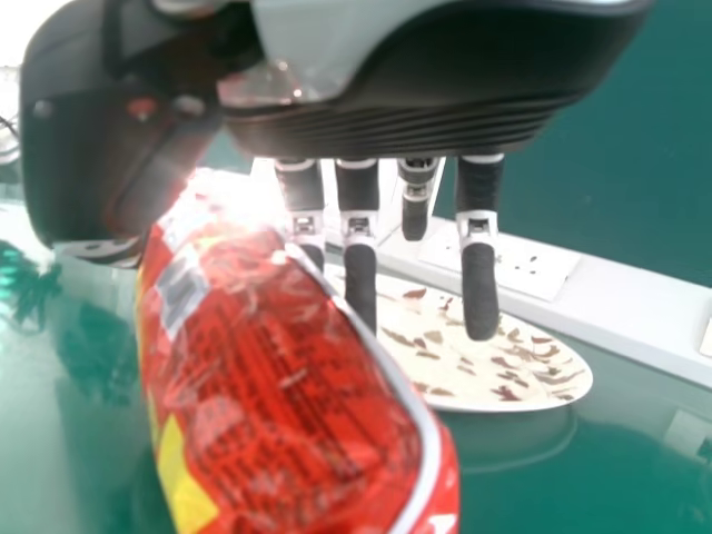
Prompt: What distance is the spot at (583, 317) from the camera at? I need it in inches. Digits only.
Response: 17.0

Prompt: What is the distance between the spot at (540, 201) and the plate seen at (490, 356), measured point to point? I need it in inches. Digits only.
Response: 13.5

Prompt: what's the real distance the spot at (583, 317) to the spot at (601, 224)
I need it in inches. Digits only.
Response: 5.5

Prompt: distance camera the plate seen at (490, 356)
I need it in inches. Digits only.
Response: 11.4

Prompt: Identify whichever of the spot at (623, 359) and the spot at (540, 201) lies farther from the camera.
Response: spot at (540, 201)

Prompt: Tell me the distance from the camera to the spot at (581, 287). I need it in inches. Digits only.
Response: 18.3

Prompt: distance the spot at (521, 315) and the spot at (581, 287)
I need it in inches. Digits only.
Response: 3.1

